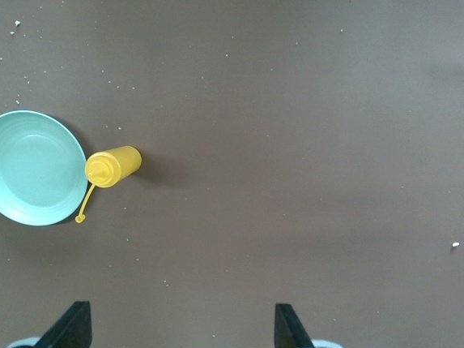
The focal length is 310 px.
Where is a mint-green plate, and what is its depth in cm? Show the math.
Position in the image: (29, 161)
Endpoints: (30, 111), (30, 225)
Size in the image = 225 - 111 = 114 px
Physical size ≈ 19.6 cm
Depth = focal length * physical size / size in the image = 310 * 19.6 / 114 = 53.3 cm
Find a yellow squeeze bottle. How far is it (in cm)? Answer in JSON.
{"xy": [108, 166], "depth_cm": 40.2}
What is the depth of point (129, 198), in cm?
56.2
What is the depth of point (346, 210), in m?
0.56
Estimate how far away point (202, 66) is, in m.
0.51
